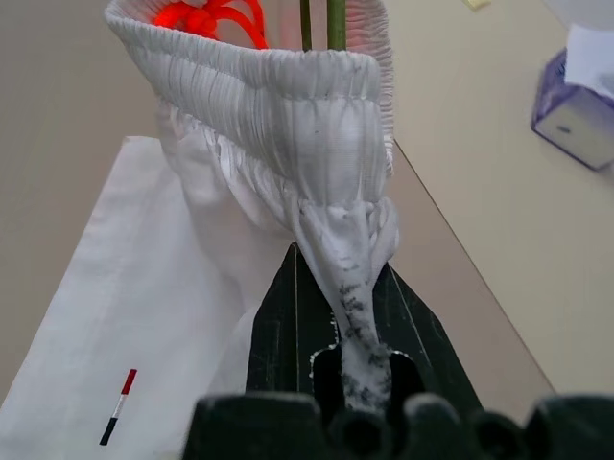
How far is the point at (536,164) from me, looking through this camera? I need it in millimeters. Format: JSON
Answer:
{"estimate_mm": 407}
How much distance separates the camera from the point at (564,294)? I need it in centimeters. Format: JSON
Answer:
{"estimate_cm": 33.6}
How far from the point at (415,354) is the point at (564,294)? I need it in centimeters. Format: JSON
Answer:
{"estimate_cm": 35.4}
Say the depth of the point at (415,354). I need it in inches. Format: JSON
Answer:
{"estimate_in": 2.4}
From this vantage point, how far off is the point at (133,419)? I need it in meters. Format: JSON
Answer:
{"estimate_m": 0.194}
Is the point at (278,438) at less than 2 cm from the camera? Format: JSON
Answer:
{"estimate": false}
